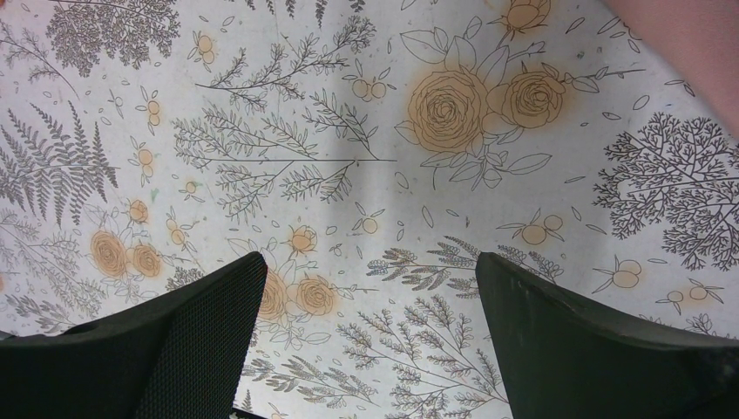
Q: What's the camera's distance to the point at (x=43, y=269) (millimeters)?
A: 340 mm
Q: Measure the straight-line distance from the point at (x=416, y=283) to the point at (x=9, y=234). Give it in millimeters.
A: 381 mm
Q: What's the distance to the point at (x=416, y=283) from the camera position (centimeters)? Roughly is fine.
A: 22 cm
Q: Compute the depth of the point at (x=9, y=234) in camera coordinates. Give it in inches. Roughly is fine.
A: 14 in
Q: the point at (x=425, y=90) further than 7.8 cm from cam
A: yes
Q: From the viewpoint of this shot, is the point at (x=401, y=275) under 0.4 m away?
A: yes
